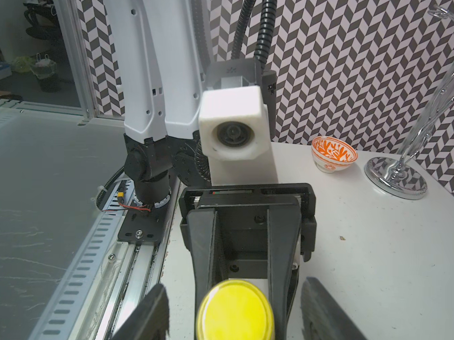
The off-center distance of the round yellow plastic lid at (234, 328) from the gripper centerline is 0.4 centimetres to the right.
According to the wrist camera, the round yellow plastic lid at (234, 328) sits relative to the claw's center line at 0.9 centimetres down.
